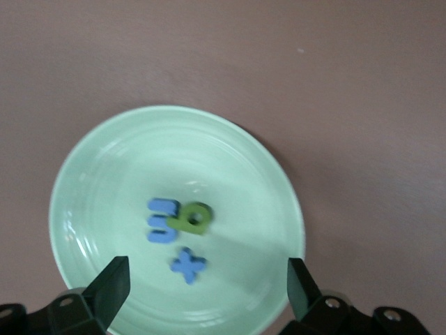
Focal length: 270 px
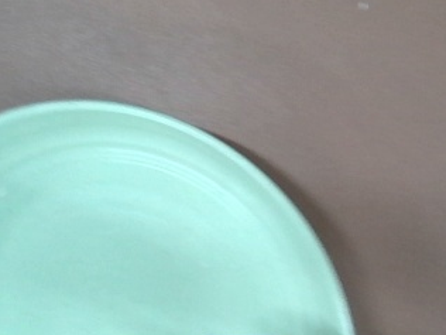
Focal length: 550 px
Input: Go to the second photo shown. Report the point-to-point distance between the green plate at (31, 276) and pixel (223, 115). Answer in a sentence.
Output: The green plate at (31, 276) and pixel (223, 115) sit about 10.4 cm from each other.
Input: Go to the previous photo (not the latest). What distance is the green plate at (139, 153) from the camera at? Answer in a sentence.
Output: The camera sees the green plate at (139, 153) at a depth of 22.0 cm.
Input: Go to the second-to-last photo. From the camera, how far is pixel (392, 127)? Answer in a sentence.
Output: The depth of pixel (392, 127) is 20.1 cm.
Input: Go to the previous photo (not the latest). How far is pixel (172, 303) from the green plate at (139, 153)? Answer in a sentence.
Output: The Euclidean distance from pixel (172, 303) to the green plate at (139, 153) measures 13.5 cm.
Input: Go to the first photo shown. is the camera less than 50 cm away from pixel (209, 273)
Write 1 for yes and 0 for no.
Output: 1
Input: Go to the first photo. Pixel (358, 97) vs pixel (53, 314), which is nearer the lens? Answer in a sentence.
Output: Of pixel (358, 97) and pixel (53, 314), nearest the camera position is pixel (53, 314).
